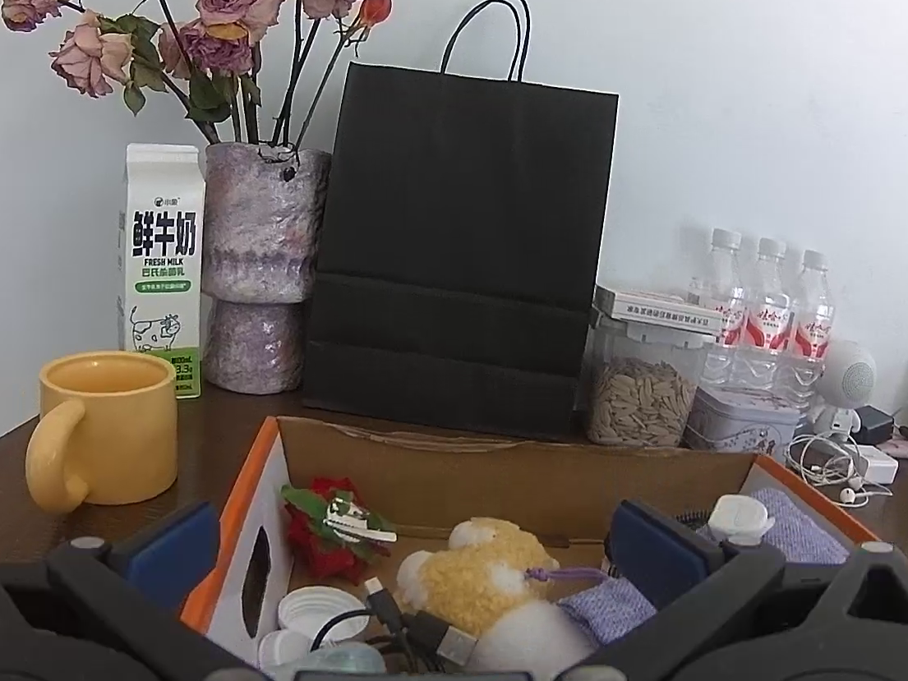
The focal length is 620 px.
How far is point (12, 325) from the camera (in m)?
0.710
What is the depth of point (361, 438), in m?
0.353
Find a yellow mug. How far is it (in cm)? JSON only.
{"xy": [102, 444], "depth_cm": 33.4}
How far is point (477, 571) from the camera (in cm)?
24.0
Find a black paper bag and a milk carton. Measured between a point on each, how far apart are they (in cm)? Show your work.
Black paper bag: pixel (467, 192), depth ~ 53.6 cm
Milk carton: pixel (166, 185), depth ~ 49.4 cm
Offset across the image ~ 26.6 cm
Depth offset = 53.6 - 49.4 = 4.2 cm
Distance = sqrt(offset across the image**2 + depth offset**2) = sqrt(26.6**2 + 4.2**2) = 26.9 cm
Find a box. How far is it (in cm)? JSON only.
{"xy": [564, 493], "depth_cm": 37.0}
